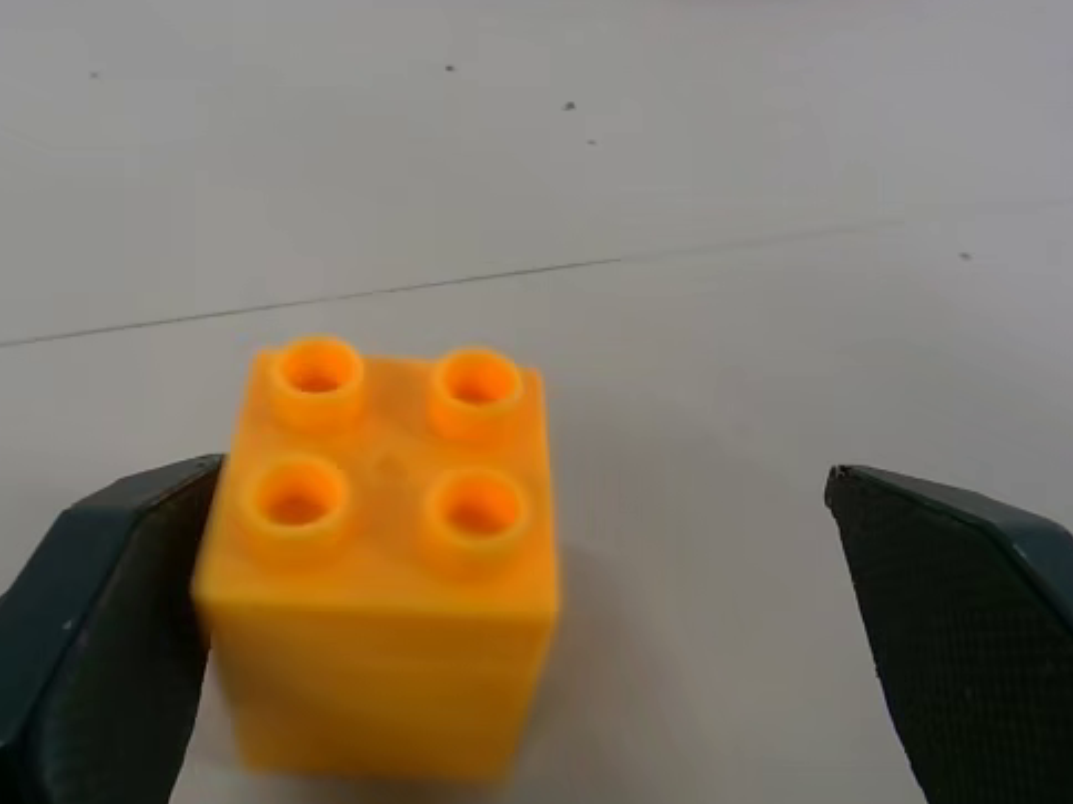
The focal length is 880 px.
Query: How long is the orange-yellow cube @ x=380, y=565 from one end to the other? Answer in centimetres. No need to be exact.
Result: 5 centimetres
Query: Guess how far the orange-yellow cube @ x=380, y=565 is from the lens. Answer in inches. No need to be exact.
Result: 3 inches
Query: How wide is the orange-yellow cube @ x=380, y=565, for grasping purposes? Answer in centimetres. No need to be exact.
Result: 3 centimetres
